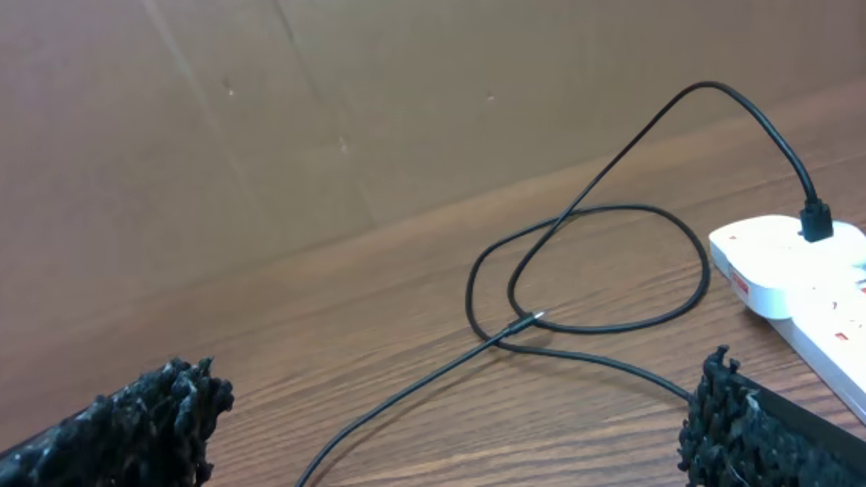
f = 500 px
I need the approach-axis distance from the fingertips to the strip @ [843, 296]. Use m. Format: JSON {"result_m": 0.159}
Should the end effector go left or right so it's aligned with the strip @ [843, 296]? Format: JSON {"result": "right"}
